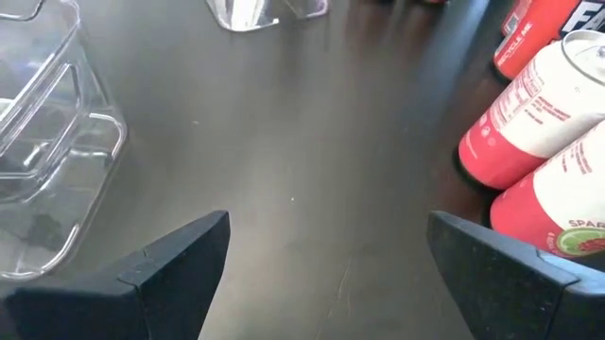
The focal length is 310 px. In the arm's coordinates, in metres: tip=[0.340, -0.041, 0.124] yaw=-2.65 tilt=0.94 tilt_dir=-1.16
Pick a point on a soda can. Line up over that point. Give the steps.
Soda can: pixel (546, 212)
Spot straight below the gripper: (300, 300)
Error right in the picture: about 0.156 m
Error up in the picture: about 0.046 m
Picture right, in the arm's axes = (cos(yaw), sin(yaw)) = (cos(-2.65), sin(-2.65)) = (-0.882, -0.472)
Picture up, in the arm's axes = (-sin(yaw), cos(yaw)) = (0.472, -0.882)
Move = error right * picture right + error up * picture up = 0.156 * (-0.882, -0.472) + 0.046 * (0.472, -0.882) = (-0.116, -0.114) m
Goal = tip + move = (0.340, -0.041) + (-0.116, -0.114) = (0.224, -0.155) m
Distance to move = sqrt((-0.116)^2 + (-0.114)^2) = 0.163 m
Already lined up (within 0.02 m)? 0.163 >= 0.02, so no
